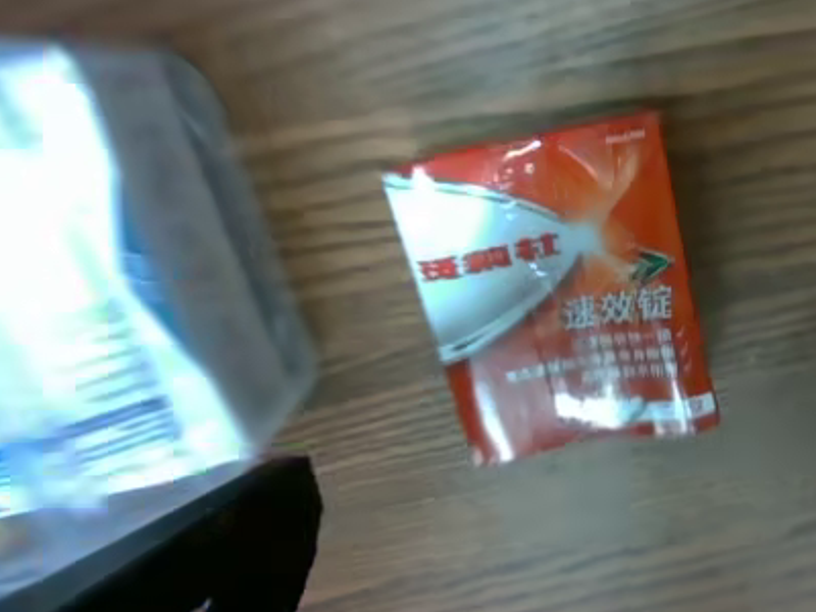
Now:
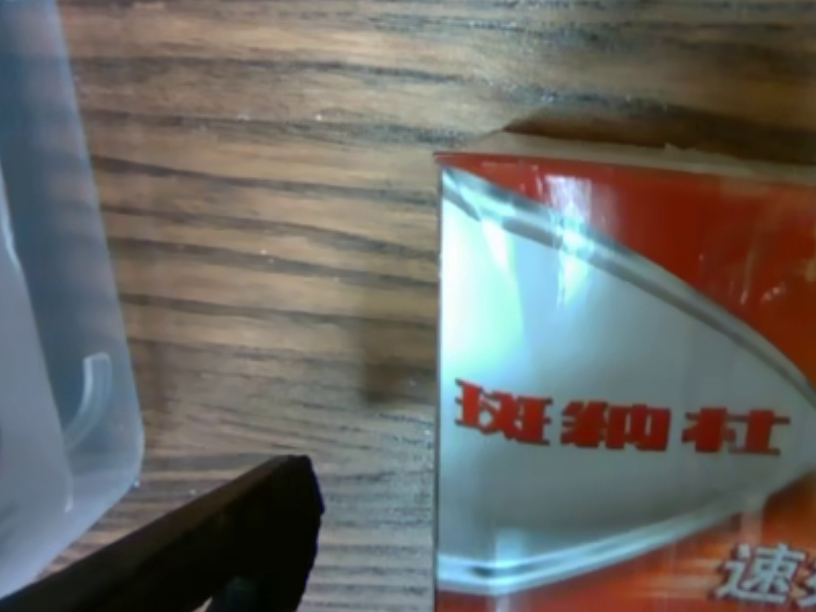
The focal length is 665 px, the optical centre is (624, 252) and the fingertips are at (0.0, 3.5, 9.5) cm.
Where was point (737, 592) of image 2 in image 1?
[574, 325]
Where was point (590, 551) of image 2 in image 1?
[500, 322]
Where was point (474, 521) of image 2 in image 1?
[445, 324]
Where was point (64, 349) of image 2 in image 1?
[268, 314]
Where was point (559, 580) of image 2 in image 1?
[493, 341]
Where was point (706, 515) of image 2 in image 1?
[543, 290]
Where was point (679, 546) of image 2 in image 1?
[539, 309]
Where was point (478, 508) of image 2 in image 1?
[444, 317]
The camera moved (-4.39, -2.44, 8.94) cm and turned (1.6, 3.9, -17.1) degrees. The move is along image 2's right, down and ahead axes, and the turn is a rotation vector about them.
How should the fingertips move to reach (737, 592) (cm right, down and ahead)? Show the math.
In image 1: (574, 325)
Lens distortion: small
With the camera's turn undone = (574, 325) rotated by (-1.6, -3.9, 17.1) degrees = (506, 319)
Shift in y = 319 − 592 = -273 px
Pixels from centre = 319 − 252 = 67 px
Depth = (focal length × move down − pixels from centre × move ahead) / shift = (665 × (-2.44) − 67 × 8.94) / (-273) = (-1622.6 − 598.98) / (-273) = -2221.58 / (-273) = 8.1 cm
Right of the camera = (x − centre x) × depth / focal length = (737 − 624) × 8.1 / 665 = 1.4 cm
Down from the camera = (y − centre y) × depth / focal length = (592 − 252) × 8.1 / 665 = 4.1 cm
From the fingertips = (right, down, depth) − fingertips = (1.4, 4.1, 8.1) − (0.0, 3.5, 9.5) = (1.4, 0.6, -1.4) cm
Between the fingers? yes
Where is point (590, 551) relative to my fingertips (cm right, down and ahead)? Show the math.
In image 1: (500, 322)
Lens distortion: small
With the camera's turn undone = (500, 322) rotated by (-1.6, -3.9, 17.1) degrees = (434, 295)
Shift in y = 295 − 551 = -256 px
Pixels from centre = 295 − 252 = 43 px
Depth = (focal length × move down − pixels from centre × move ahead) / shift = (665 × (-2.44) − 43 × 8.94) / (-256) = (-1622.6 − 384.42) / (-256) = -2007.02 / (-256) = 7.8 cm
Right of the camera = (x − centre x) × depth / focal length = (590 − 624) × 7.8 / 665 = -0.4 cm
Down from the camera = (y − centre y) × depth / focal length = (551 − 252) × 7.8 / 665 = 3.5 cm
From the fingertips = (right, down, depth) − fingertips = (-0.4, 3.5, 7.8) − (0.0, 3.5, 9.5) = (-0.4, 0.0, -1.7) cm
Between the fingers? yes
